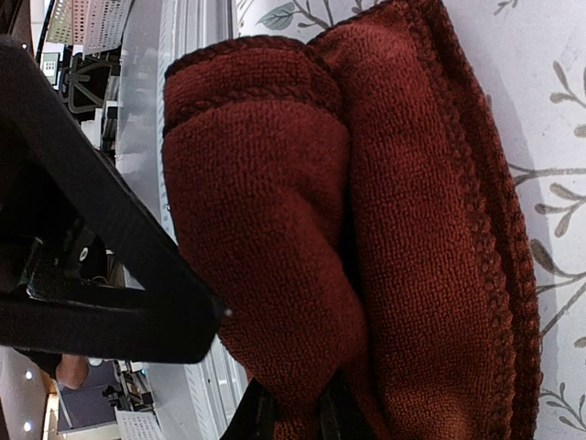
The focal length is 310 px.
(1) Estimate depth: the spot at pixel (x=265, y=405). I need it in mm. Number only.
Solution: 67
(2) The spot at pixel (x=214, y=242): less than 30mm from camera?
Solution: No
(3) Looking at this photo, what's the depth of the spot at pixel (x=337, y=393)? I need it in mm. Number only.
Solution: 67
